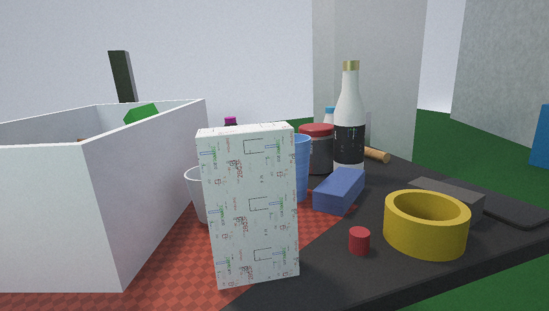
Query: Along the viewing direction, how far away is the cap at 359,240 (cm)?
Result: 33 centimeters
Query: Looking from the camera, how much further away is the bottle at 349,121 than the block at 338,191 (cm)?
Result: 7 centimeters
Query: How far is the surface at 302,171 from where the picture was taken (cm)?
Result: 46 centimeters
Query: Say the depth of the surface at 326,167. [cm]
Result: 58 centimeters
